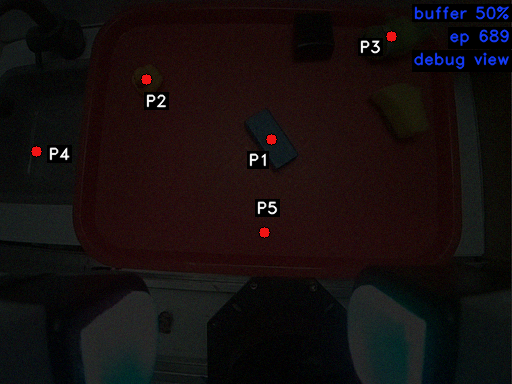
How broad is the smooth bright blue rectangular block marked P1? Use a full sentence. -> The width across the smooth bright blue rectangular block marked P1 works out to 31 mm.
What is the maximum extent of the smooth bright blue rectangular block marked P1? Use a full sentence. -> The estimated length of the smooth bright blue rectangular block marked P1 is 61 mm.
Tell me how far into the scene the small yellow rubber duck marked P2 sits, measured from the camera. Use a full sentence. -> By my estimate, the small yellow rubber duck marked P2 is 281 mm from the camera.
